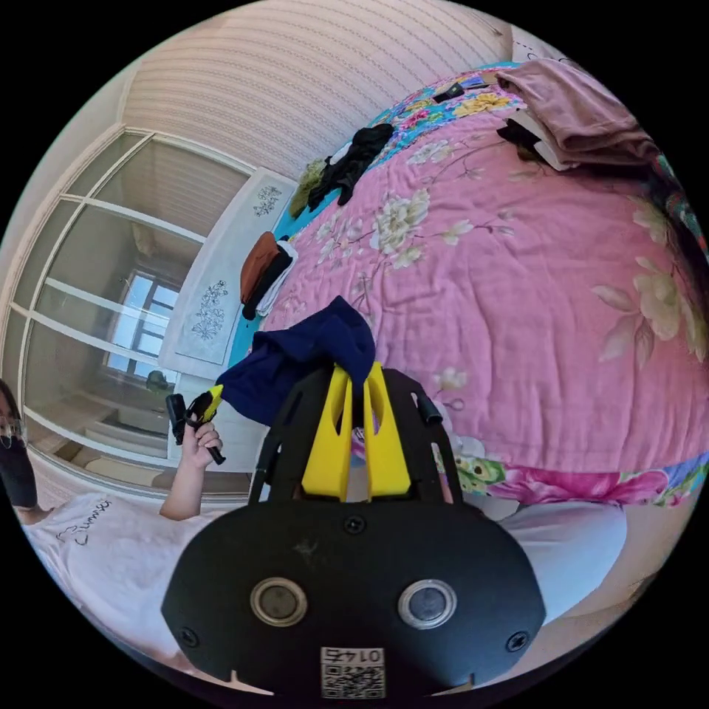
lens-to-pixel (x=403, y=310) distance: 0.30 meters.
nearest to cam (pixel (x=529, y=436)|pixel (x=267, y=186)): Pixel (x=529, y=436).
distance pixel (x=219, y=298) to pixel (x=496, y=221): 1.47 meters.
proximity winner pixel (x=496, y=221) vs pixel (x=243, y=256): Pixel (x=496, y=221).
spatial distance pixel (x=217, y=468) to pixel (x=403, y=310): 1.71 meters.
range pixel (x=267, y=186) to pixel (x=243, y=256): 0.77 meters.
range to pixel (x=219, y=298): 1.16 meters.
